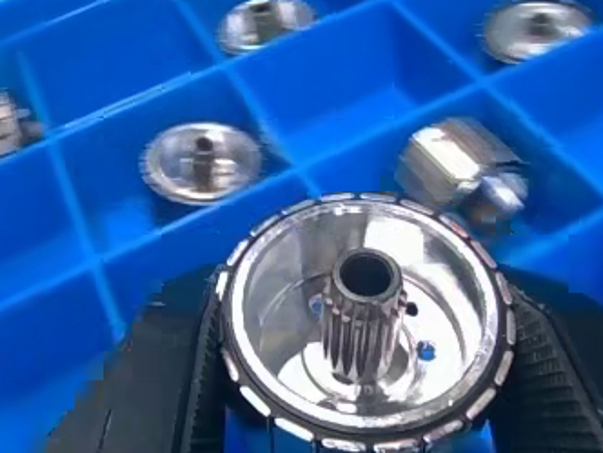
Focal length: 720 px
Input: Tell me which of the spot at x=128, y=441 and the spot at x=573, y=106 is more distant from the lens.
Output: The spot at x=573, y=106 is further.
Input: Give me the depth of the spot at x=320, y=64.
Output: It's roughly 21 centimeters from the lens.
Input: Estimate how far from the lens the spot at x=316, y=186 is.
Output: That's 17 centimeters.
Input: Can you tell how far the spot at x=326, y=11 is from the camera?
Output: The spot at x=326, y=11 sits about 24 centimeters away.
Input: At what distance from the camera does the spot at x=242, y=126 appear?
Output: Roughly 20 centimeters.
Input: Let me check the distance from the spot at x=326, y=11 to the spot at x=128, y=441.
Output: That's roughly 20 centimeters.
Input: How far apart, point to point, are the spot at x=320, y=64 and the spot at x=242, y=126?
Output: They're about 3 centimeters apart.
